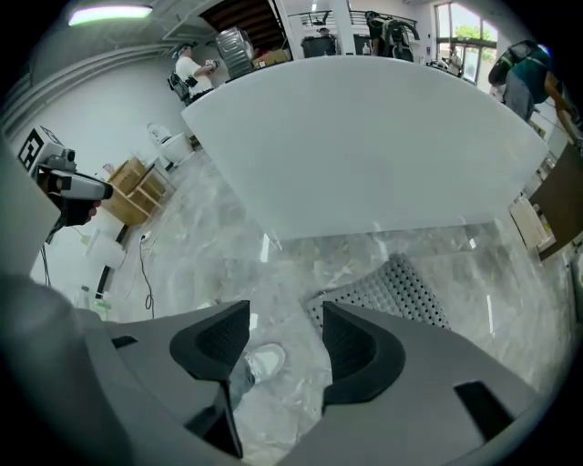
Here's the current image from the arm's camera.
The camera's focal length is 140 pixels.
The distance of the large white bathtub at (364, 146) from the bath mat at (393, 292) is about 0.499 m.
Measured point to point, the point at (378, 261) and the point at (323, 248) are 0.234 m apart.
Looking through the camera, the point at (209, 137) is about 0.271 m away.
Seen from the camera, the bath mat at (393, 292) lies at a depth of 0.414 m.
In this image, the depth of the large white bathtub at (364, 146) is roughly 0.267 m.
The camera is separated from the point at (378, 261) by 0.492 m.
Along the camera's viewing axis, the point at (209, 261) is 0.696 m out.
